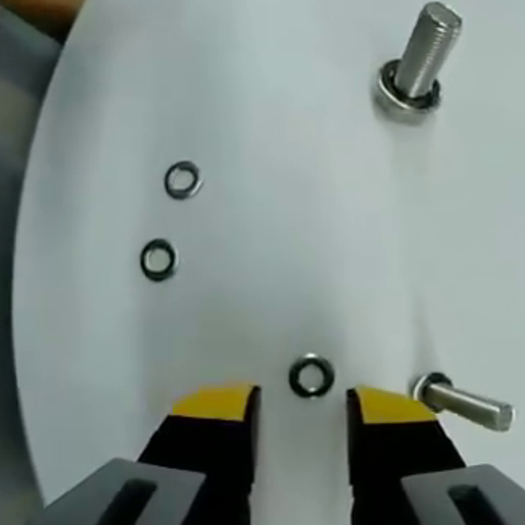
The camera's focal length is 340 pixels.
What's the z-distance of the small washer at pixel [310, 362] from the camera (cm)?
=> 13.6
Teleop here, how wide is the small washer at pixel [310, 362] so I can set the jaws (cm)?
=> 1.8
